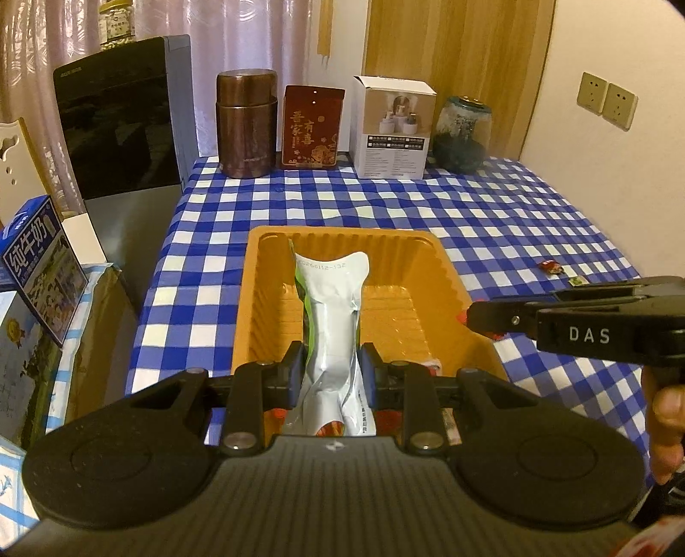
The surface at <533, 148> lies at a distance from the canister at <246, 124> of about 76.2 cm.
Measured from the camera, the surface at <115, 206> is 70.8 cm away.
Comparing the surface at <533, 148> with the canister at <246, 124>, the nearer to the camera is the canister at <246, 124>.
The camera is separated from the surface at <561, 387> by 27.8 cm.
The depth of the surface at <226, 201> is 49.9 cm.
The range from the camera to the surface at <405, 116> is 51.9 cm.
